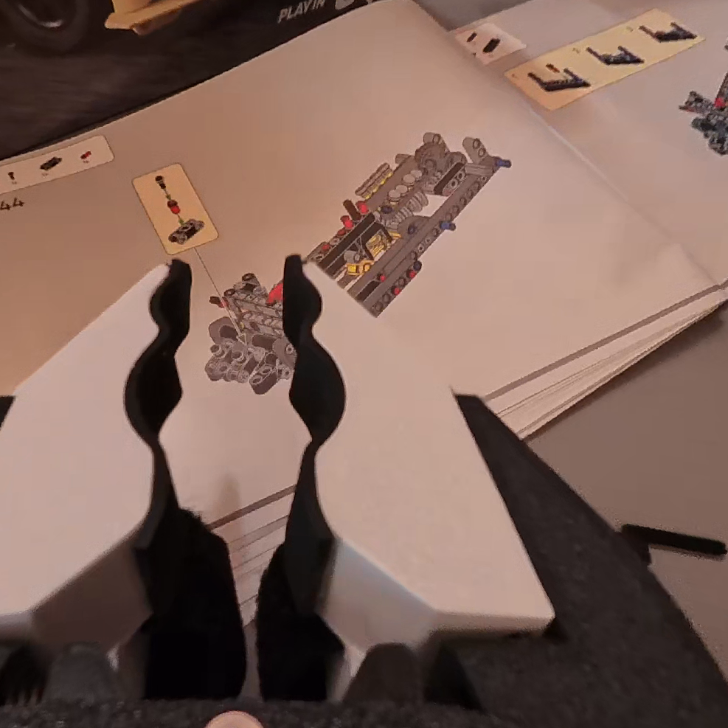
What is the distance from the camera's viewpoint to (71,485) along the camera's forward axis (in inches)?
2.88

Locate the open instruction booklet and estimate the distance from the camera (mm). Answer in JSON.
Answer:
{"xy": [493, 243], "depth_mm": 257}

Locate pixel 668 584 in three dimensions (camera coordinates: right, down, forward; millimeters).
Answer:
(91, 69, 216)

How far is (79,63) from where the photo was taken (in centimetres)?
22.3

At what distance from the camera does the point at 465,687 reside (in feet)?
0.213

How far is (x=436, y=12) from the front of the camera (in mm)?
349

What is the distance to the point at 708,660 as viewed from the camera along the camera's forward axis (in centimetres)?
7.0

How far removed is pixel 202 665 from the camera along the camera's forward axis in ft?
0.550

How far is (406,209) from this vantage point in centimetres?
25.7

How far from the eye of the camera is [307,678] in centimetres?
17.1
